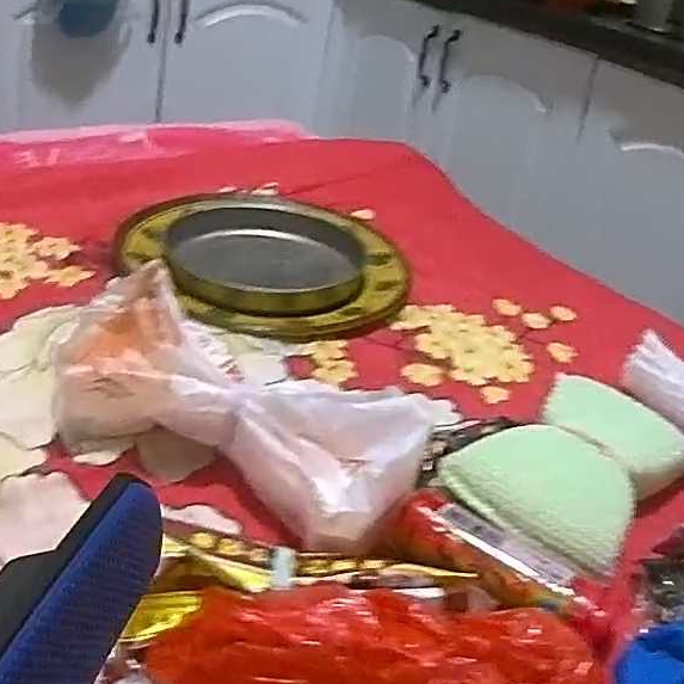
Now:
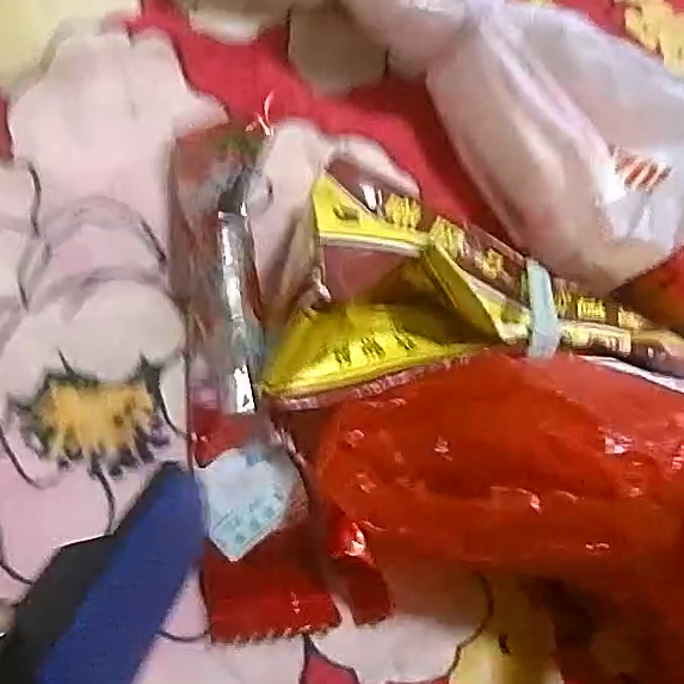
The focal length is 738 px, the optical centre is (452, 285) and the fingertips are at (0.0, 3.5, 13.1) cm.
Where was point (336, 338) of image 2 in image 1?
[155, 610]
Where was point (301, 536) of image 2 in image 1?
out of view
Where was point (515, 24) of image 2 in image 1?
[259, 404]
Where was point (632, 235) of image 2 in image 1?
[340, 512]
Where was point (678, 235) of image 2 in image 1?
[376, 501]
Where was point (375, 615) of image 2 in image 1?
out of view
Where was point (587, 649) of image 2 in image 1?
out of view
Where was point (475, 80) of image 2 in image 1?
[246, 447]
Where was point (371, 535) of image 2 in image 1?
out of view
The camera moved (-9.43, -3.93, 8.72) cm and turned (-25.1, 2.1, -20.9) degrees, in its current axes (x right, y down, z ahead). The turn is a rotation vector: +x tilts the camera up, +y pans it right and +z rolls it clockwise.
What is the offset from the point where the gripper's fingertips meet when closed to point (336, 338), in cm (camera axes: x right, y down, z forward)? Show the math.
In image 1: (155, 610)
Lens distortion: too large to triangulate
Depth by eye ≈ 12.6 cm
Right of the camera = (x - centre x) × depth / focal length = (336 - 452) × 12.6 / 738 = -2.0 cm
Down from the camera = (y - centre y) × depth / focal length = (338 - 285) × 12.6 / 738 = 0.9 cm
From the fingertips = (right, down, depth) - fingertips = (-2.0, 0.9, 12.6) - (0.0, 3.5, 13.1) = (-2.0, -2.6, -0.5) cm
Between the fingers? no
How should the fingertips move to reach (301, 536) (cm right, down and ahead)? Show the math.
In image 1: out of view, so can't triangulate
Depth by eye ≈ 12.4 cm
Right of the camera ≈ -2.7 cm
Down from the camera ≈ 4.5 cm
From the fingertips = (right, down, depth) - fingertips = (-2.7, 4.5, 12.4) - (0.0, 3.5, 13.1) = (-2.7, 1.0, -0.7) cm
Between the fingers? maybe
